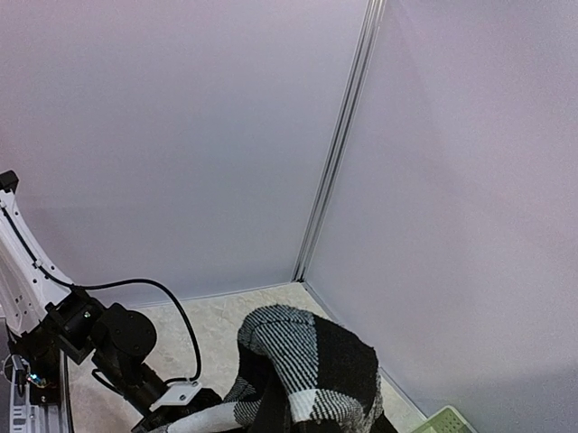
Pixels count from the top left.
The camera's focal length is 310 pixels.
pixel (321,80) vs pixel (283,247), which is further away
Pixel (283,247)
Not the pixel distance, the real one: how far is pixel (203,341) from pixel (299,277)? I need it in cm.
43.2 centimetres
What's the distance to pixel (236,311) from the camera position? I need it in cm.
80.1 centimetres
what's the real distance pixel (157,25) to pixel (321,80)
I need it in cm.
41.7 centimetres
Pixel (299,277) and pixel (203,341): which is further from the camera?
Pixel (299,277)
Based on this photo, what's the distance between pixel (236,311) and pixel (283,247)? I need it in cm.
25.0 centimetres
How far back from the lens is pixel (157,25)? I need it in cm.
48.1 centimetres
